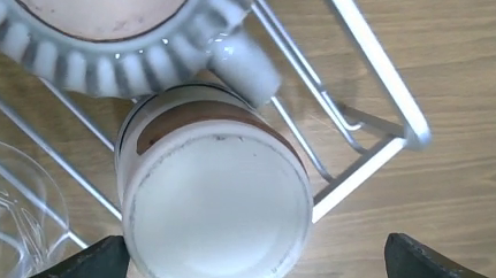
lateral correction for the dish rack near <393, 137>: 7.0 cm to the right
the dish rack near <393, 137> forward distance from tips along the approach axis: 8.6 cm
